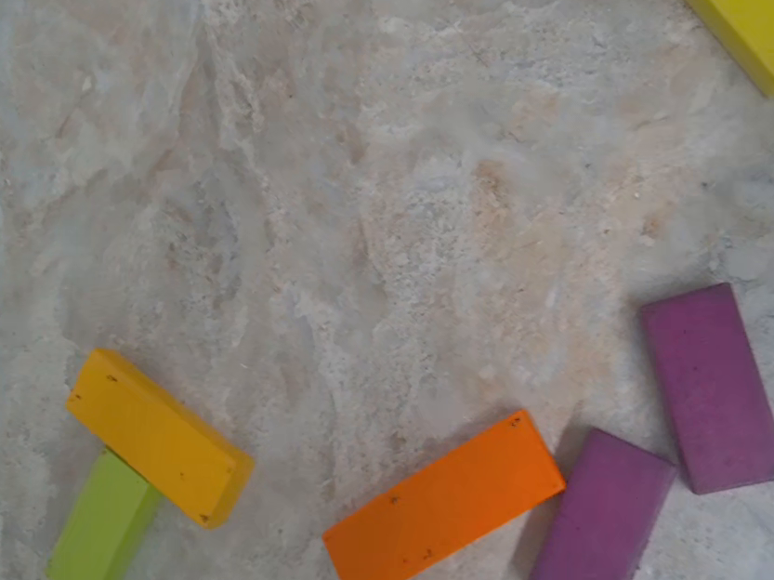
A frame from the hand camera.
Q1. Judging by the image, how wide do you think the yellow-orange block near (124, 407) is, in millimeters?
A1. About 33 mm.

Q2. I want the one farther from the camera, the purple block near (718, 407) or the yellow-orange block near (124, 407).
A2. The yellow-orange block lies farther out.

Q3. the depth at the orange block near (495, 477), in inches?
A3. The camera is 8.5 in from the orange block near (495, 477).

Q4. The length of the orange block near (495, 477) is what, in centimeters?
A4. 8.7 cm end to end.

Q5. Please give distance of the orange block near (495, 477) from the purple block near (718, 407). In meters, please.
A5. That's roughly 0.074 m.

